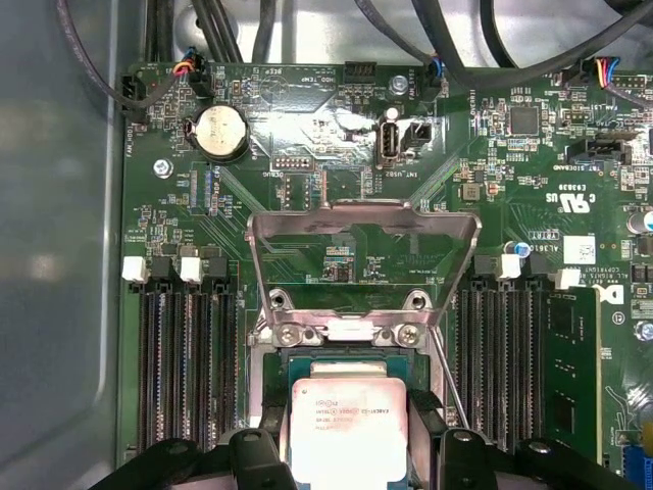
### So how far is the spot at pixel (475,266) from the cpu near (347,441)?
3.1 in.

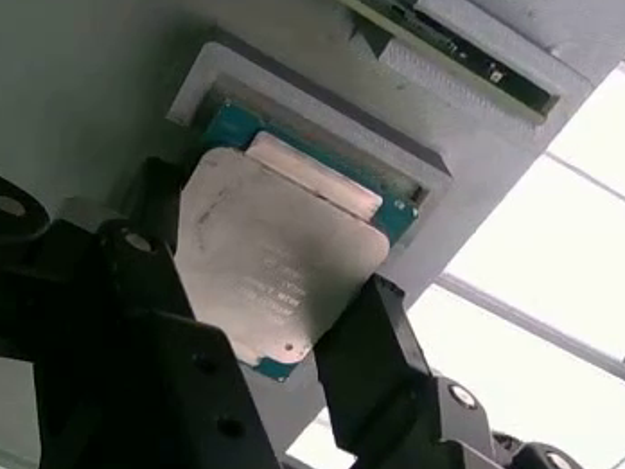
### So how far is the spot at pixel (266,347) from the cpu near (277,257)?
0.9 in.

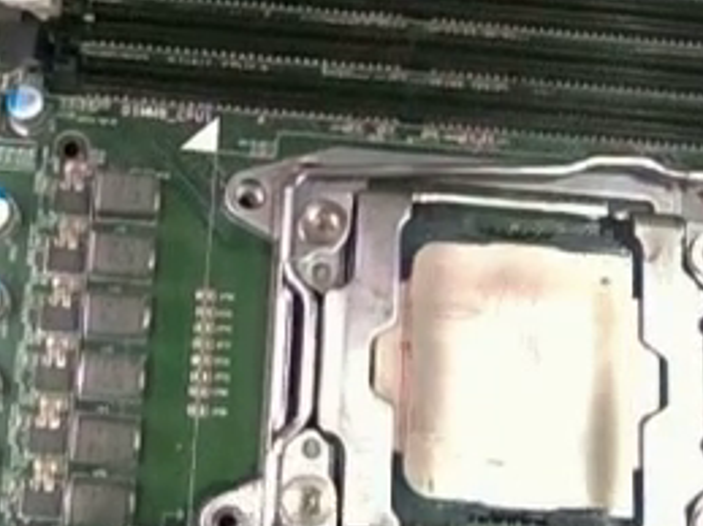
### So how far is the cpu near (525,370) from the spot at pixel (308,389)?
1.5 in.

